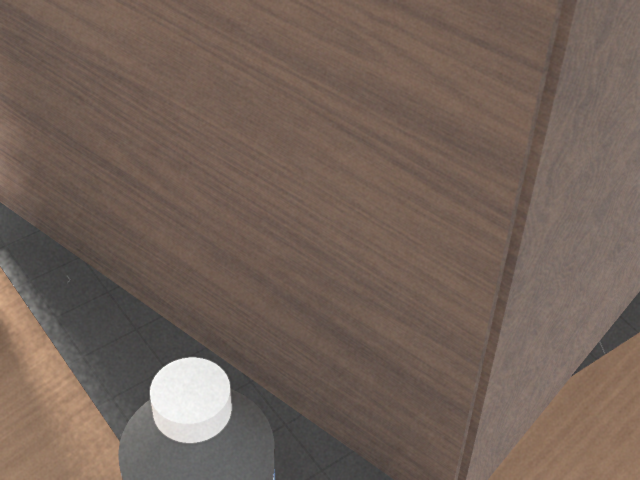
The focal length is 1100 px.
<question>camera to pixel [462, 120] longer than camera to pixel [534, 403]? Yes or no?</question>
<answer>No.</answer>
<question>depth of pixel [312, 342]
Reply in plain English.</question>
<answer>Looking through the camera, pixel [312, 342] is about 51.4 centimetres away.</answer>
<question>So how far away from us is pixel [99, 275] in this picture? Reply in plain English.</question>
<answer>Relative to the camera, pixel [99, 275] sits at a depth of 62.5 centimetres.</answer>
